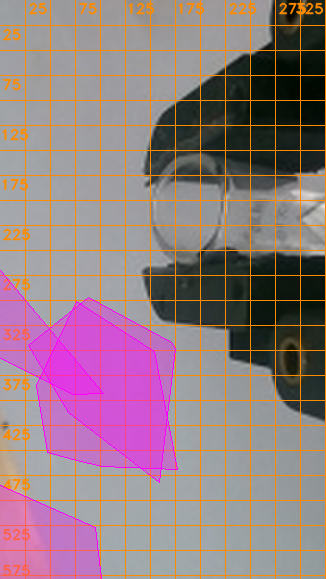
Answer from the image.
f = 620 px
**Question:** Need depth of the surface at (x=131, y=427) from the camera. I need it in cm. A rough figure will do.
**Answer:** That's 28 centimetres.

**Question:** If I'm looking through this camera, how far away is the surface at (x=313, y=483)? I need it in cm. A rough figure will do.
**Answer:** Approximately 21 centimetres.

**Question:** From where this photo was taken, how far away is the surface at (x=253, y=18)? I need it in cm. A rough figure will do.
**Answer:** 24 centimetres.

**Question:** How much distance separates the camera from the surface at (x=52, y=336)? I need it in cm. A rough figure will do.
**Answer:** Roughly 32 centimetres.

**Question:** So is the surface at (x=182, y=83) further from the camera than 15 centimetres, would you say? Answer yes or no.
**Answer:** yes

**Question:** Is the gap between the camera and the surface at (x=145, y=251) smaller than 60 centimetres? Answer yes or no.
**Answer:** yes

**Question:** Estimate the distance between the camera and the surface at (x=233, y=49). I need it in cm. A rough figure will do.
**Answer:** Its depth is about 25 centimetres.

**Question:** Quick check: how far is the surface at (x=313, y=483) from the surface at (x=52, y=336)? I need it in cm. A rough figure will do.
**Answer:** About 16 centimetres.

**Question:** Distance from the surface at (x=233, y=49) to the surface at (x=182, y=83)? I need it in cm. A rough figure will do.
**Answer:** Somewhere around 3 centimetres.

